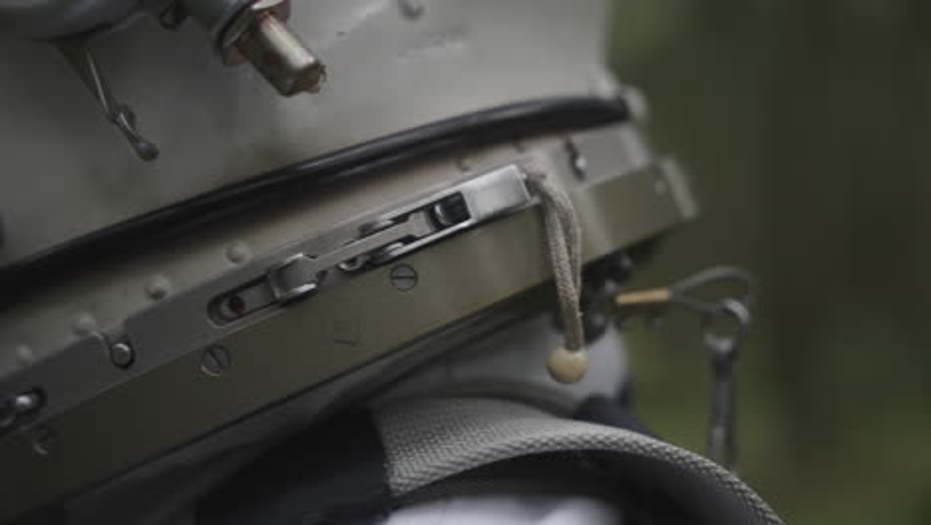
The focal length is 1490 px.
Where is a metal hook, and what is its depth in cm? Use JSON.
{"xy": [711, 341], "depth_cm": 42.9}
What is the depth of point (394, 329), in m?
0.33
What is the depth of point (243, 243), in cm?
33.6
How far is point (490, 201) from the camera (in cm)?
33.2
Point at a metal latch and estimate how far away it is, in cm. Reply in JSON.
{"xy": [382, 241], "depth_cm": 32.6}
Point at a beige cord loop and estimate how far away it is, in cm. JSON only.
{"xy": [563, 277], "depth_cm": 33.7}
